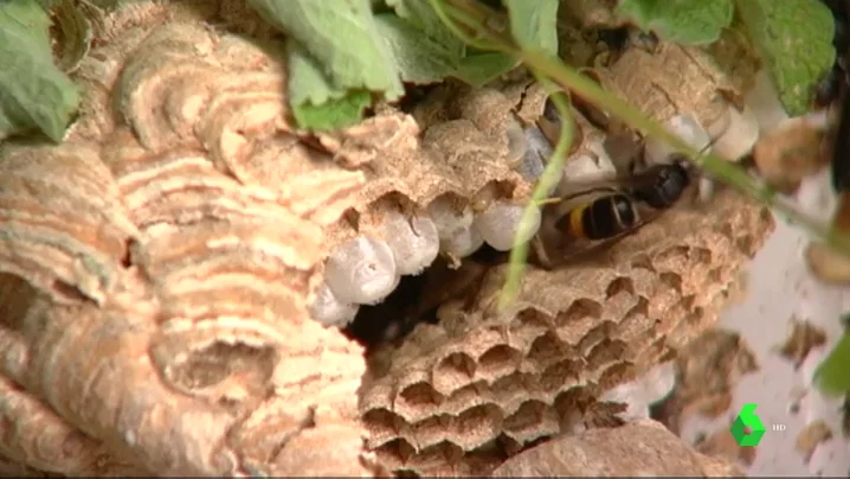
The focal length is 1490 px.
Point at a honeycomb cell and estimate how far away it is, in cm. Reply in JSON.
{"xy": [532, 422], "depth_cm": 21.4}
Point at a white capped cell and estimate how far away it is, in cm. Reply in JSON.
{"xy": [361, 270], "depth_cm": 20.2}
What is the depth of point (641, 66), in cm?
22.2
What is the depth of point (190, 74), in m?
0.194
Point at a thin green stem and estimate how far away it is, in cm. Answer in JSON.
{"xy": [536, 198], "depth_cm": 20.7}
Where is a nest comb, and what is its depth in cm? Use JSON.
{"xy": [555, 342], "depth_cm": 21.2}
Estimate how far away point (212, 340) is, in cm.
17.7
